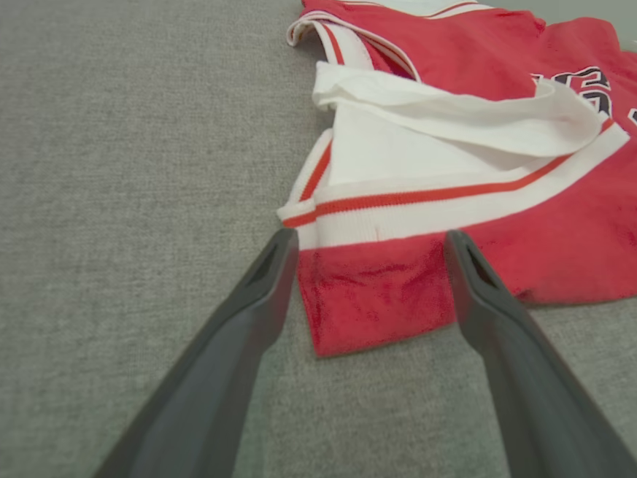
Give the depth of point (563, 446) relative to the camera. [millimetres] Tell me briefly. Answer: Measured from the camera, point (563, 446) is 51 millimetres away.
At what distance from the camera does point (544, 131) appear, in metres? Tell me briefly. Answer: From the viewpoint of this photo, point (544, 131) is 0.138 metres away.
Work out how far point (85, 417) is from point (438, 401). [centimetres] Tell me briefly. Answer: The actual distance between point (85, 417) and point (438, 401) is close to 9.0 centimetres.
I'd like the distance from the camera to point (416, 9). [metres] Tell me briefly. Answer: Point (416, 9) sits 0.233 metres from the camera.
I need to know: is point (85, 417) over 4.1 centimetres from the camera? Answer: yes
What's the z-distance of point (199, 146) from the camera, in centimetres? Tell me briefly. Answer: From the lens, point (199, 146) is about 14.3 centimetres away.
